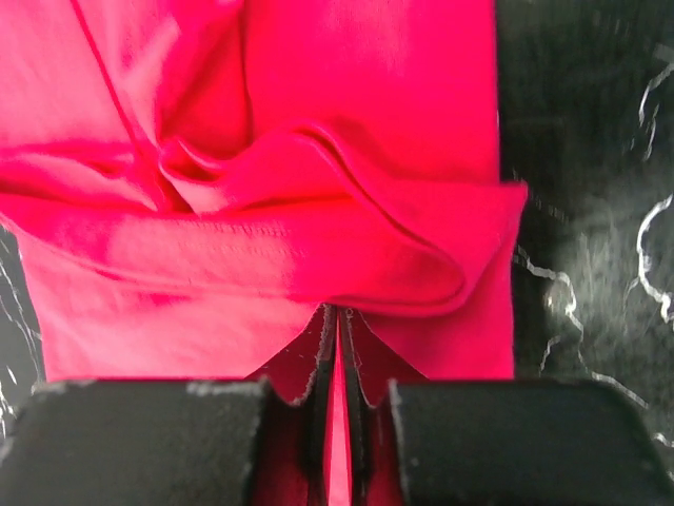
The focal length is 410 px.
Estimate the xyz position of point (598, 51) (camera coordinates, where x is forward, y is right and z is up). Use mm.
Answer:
(111, 70, 56)

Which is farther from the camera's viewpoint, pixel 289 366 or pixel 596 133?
pixel 596 133

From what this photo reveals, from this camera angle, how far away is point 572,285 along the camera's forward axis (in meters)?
0.125

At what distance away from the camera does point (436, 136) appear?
12.6 cm

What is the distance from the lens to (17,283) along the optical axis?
235mm

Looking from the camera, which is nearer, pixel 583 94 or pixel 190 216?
pixel 583 94

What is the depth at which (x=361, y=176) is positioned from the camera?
11.9cm

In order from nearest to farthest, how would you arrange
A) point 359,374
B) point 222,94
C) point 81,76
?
point 359,374 → point 222,94 → point 81,76

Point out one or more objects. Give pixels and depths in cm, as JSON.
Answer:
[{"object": "magenta t-shirt", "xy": [263, 253], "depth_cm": 13.5}]

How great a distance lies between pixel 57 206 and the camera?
0.167m

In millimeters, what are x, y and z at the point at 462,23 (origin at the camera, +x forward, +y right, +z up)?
(118, 35, 67)

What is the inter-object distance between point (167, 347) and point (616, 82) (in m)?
0.180

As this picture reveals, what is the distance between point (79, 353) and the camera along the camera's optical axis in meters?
0.195

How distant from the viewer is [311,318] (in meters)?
0.127

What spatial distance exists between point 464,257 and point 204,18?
10.1 centimetres

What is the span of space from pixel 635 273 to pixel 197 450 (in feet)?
0.426

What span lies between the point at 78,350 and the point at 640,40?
24.4 centimetres

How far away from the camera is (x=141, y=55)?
11.8cm
